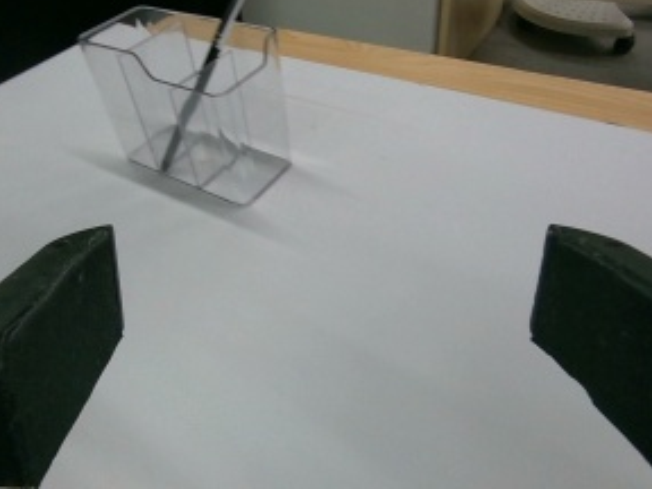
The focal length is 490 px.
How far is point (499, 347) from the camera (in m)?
0.24
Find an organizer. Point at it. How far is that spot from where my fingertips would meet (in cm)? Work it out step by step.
Where the fingertips would meet: pixel (320, 254), depth ~ 11.2 cm
Organizer: pixel (168, 44), depth ~ 34.9 cm
Forward = object depth - fingertip depth = 34.9 - 11.2 = 23.7 cm
Right of the fingertips ~ -8.9 cm
Down from the fingertips ~ -13.2 cm
Distance = sqrt(forward**2 + right**2 + down**2) = sqrt(23.7**2 + (-8.9)**2 + (-13.2)**2) = 28.6 cm
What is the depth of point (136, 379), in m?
0.25
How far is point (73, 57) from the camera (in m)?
0.56
